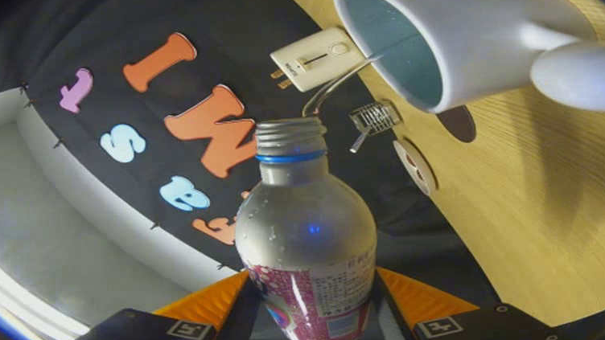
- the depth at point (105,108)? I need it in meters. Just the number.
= 0.733
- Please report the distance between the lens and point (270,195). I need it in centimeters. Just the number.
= 9.9
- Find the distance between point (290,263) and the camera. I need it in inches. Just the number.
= 3.6
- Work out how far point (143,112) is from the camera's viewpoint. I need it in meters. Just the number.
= 0.774
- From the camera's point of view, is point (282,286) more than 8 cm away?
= Yes
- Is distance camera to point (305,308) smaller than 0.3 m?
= Yes
